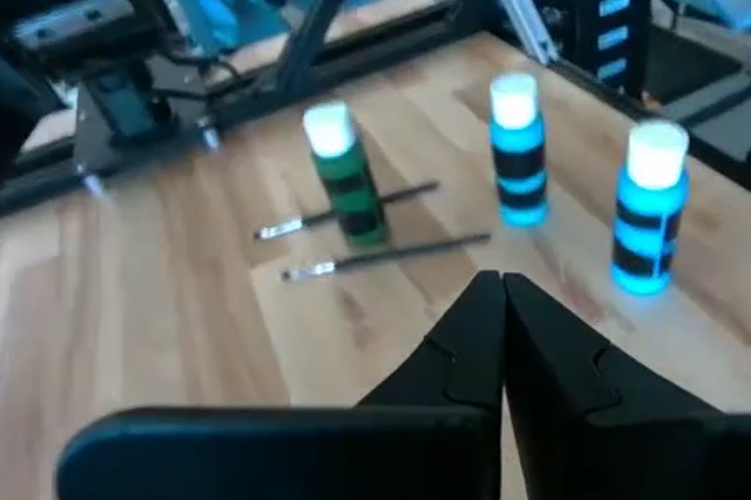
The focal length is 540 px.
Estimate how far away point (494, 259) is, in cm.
34.6
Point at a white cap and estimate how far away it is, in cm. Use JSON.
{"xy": [658, 140], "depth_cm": 25.2}
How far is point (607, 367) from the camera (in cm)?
6.7
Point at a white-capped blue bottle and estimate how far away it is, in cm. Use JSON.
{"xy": [655, 183], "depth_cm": 25.9}
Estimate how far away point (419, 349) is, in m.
0.07
